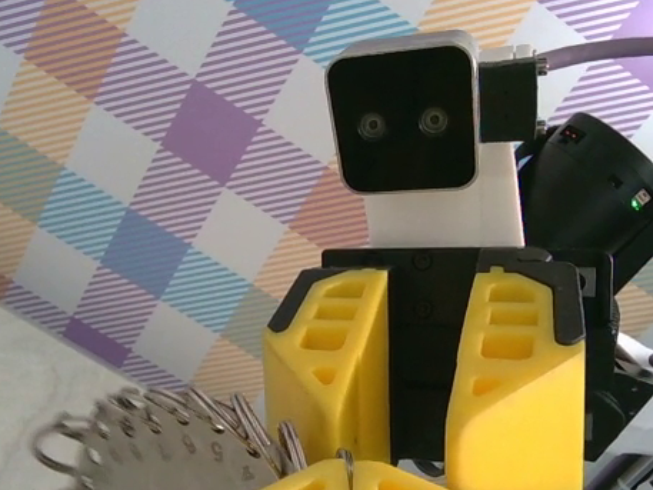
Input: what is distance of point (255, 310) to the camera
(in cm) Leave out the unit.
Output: 72.0
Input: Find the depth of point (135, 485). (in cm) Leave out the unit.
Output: 12.5
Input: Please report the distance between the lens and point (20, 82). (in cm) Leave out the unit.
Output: 66.7
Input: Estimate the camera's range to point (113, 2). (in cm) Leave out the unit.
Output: 63.2
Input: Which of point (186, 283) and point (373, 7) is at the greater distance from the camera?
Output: point (186, 283)
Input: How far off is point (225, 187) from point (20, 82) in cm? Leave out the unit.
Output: 26.1
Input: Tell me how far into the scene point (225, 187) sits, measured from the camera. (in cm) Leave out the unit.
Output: 67.9
